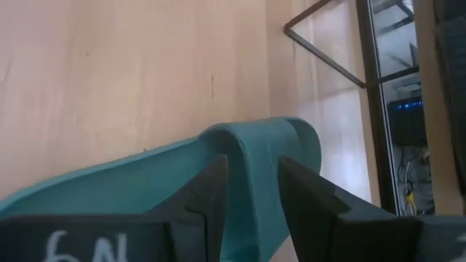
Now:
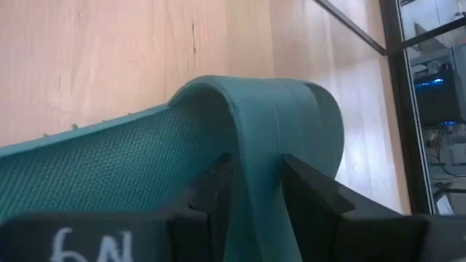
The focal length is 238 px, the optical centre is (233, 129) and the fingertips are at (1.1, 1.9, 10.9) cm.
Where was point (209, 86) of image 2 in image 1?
[224, 130]
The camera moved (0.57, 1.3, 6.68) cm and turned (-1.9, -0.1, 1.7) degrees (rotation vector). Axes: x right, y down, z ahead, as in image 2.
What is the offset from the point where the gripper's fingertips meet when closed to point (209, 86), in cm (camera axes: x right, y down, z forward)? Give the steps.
In image 1: (224, 130)
Lens distortion: small
With the camera's turn undone = (224, 130) rotated by (1.9, 0.1, -1.7) degrees = (224, 122)
Parallax in y = 122 - 86 = 36 px
Pixels from centre = 122 - 129 = -7 px
Depth = (focal length · move down - pixels from centre · move ahead) / parallax = (238 · 1.3 - (-7) · 6.68) / 36 = (309.4 - (-46.76)) / 36 = 356.16 / 36 = 9.9 cm
Right of the camera = (x - centre x) · depth / focal length = (209 - 233) · 9.9 / 238 = -1.0 cm
Down from the camera = (y - centre y) · depth / focal length = (86 - 129) · 9.9 / 238 = -1.8 cm
From the fingertips = (right, down, depth) - fingertips = (-1.0, -1.8, 9.9) - (1.1, 1.9, 10.9) = (-2.1, -3.7, -1.0) cm
Between the fingers? no
